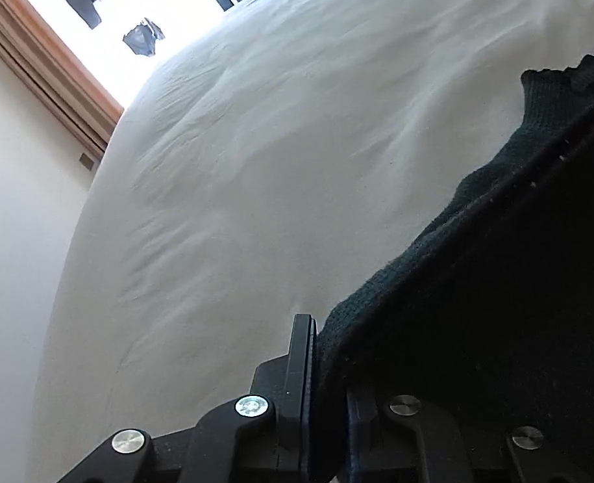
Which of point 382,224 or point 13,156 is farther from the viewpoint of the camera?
point 13,156

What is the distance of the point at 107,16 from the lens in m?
2.591

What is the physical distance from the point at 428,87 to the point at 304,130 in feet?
0.397

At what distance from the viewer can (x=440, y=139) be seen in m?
0.261

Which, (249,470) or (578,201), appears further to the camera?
(578,201)

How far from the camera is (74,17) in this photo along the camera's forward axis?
249.2cm

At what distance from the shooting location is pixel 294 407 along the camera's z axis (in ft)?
0.256

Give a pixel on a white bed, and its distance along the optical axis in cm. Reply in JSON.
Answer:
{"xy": [307, 143], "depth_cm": 34.9}

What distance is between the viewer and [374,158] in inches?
11.31

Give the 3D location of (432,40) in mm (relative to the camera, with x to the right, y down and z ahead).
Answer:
(133, -200, 349)

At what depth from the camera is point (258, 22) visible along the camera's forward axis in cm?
79.4

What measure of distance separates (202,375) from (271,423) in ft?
0.618

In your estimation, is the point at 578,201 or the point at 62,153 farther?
the point at 62,153

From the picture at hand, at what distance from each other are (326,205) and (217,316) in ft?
0.361

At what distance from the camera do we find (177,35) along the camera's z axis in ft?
9.297

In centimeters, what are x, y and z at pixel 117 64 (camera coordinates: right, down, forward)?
(-144.4, -138.0, 273.7)

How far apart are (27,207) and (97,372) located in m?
1.355

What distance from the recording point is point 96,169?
74.57 inches
